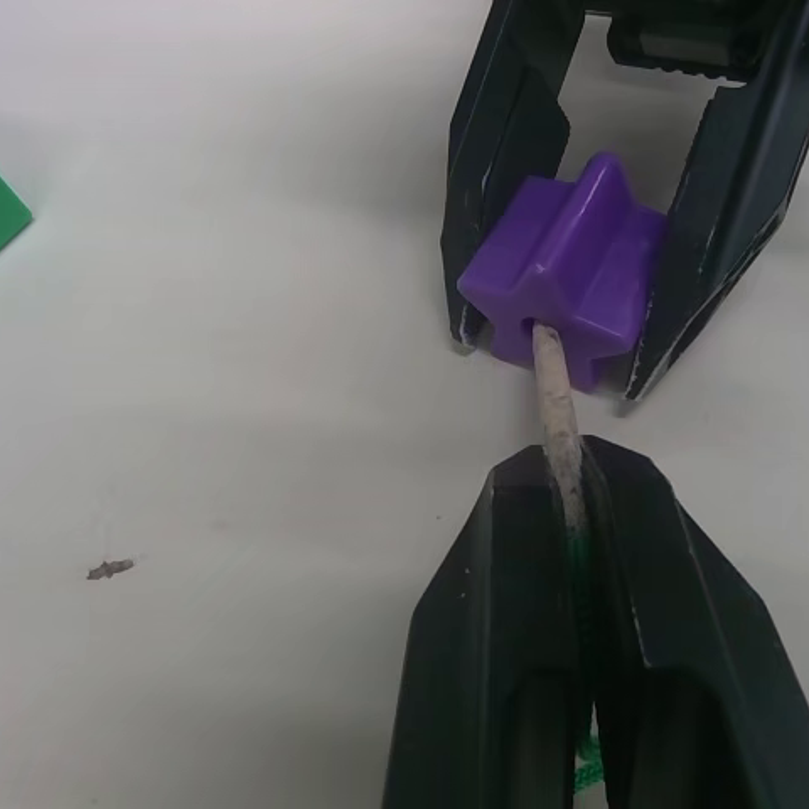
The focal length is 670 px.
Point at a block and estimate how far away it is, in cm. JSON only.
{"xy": [563, 278], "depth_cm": 10.4}
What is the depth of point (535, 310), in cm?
11.1
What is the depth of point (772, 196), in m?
0.101
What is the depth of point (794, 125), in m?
0.101
